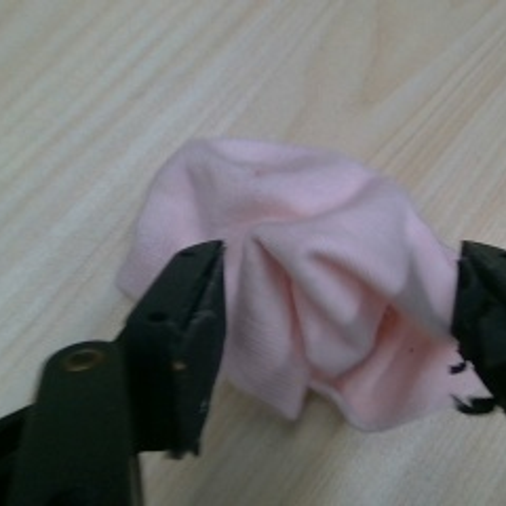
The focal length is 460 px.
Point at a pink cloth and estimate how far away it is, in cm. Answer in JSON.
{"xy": [342, 268], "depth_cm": 8.9}
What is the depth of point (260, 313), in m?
0.10
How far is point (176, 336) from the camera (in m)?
0.07
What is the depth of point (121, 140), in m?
0.14
